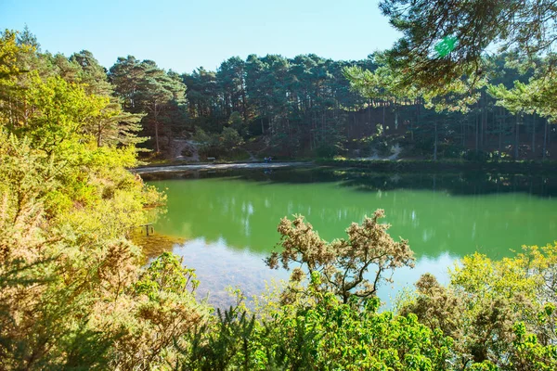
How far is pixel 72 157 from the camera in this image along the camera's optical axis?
1175cm

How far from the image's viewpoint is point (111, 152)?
15914 mm

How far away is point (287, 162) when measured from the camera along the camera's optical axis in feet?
151

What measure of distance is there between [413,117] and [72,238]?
4731cm

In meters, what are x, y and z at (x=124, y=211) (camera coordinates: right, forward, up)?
(-6.77, 15.65, -1.13)

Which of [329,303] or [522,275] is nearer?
[329,303]

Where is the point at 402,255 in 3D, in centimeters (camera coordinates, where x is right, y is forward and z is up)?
(266, 761, -150)

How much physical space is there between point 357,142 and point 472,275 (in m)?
41.3

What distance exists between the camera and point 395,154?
44.2 m

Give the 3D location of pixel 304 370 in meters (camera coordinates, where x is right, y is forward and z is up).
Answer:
(0.26, 3.48, -1.82)

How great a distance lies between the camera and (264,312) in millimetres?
9203

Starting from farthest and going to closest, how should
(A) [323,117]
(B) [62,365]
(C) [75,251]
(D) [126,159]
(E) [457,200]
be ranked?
1. (A) [323,117]
2. (E) [457,200]
3. (D) [126,159]
4. (C) [75,251]
5. (B) [62,365]

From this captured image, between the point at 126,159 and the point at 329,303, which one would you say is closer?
the point at 329,303

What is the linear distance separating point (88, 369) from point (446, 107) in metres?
7.89

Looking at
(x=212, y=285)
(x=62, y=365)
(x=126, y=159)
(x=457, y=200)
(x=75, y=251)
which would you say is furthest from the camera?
(x=457, y=200)

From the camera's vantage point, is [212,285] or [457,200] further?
[457,200]

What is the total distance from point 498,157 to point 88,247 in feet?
134

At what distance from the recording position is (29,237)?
462 centimetres

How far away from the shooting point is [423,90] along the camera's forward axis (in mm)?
6695

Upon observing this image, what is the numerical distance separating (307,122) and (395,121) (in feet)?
40.4

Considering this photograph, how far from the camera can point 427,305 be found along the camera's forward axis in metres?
6.08

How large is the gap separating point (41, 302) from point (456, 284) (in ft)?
27.1

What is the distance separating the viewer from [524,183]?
30.4m
